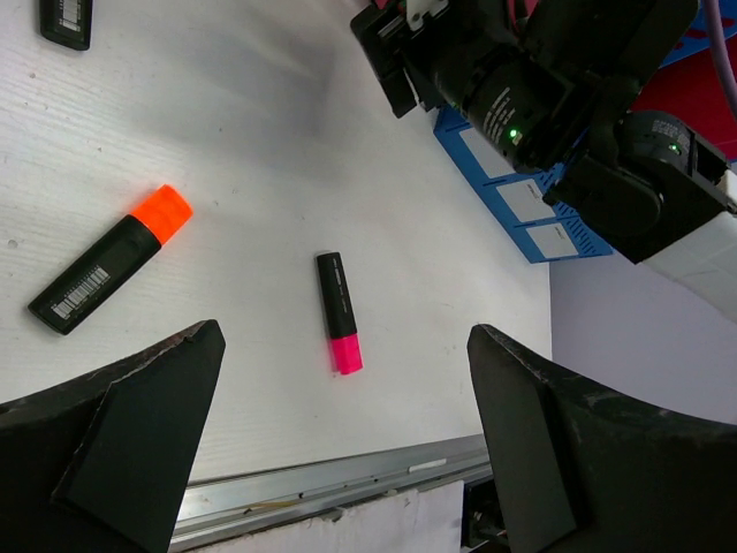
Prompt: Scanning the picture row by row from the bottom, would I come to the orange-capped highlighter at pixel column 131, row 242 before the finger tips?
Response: No.

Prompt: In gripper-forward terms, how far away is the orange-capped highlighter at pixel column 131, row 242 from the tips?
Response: Close to 10.0 cm.

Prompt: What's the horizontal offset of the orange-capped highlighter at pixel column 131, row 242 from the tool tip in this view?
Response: It comes to 12.8 cm left.

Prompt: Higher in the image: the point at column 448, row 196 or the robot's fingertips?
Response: In the image, the point at column 448, row 196 appears higher than the robot's fingertips.

